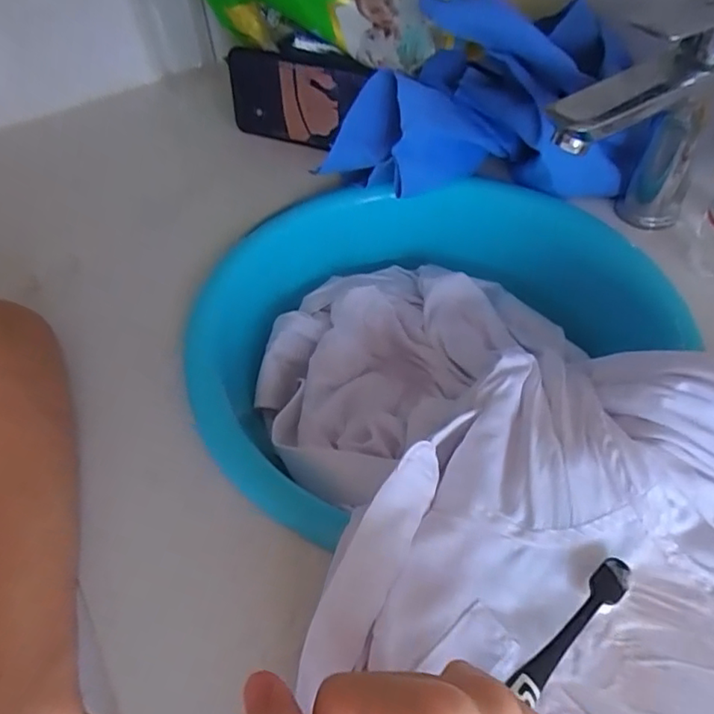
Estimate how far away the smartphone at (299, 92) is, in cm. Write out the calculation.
Opposite edges: (226, 59), (362, 88)
Real span across the view ~ 13.1 cm
Span in pixels = sqrt((362 - 226)**2 + (88 - 59)**2) = 139 px
Focal length ~ 570 px
Depth = focal length * real span / span in pixels = 570 * 13.1 / 139 = 53.7 cm
